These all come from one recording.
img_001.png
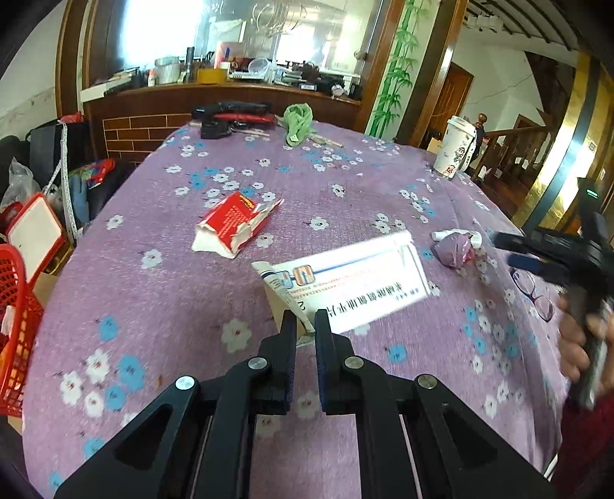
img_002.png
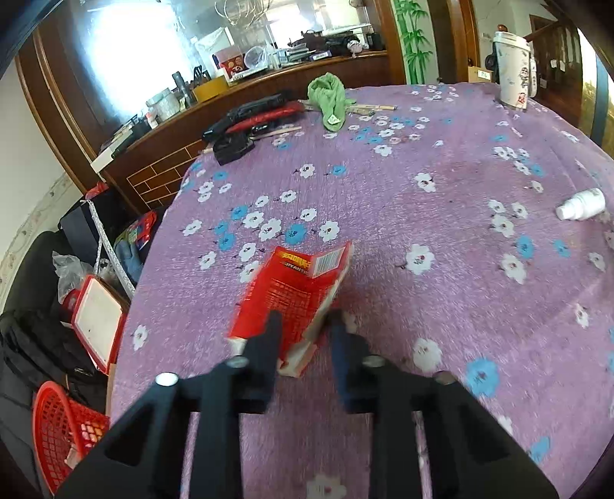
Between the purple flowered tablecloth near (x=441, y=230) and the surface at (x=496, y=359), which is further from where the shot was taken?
the purple flowered tablecloth near (x=441, y=230)
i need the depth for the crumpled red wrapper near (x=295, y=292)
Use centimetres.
15.1 cm
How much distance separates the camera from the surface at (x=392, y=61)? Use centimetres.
49.5 cm
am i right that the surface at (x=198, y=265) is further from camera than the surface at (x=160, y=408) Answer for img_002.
yes
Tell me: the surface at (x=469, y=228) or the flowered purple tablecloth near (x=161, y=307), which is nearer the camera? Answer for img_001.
the flowered purple tablecloth near (x=161, y=307)
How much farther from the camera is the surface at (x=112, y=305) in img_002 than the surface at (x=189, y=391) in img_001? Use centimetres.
44.4 cm
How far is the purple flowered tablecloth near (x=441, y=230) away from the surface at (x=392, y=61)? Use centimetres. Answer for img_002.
67.0 cm
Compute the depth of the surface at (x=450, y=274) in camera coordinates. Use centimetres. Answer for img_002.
14.1 cm
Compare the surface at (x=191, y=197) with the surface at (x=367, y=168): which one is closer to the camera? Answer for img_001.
the surface at (x=191, y=197)
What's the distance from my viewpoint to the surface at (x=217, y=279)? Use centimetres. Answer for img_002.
19.8 cm
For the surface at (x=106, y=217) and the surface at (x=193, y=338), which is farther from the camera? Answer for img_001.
the surface at (x=106, y=217)
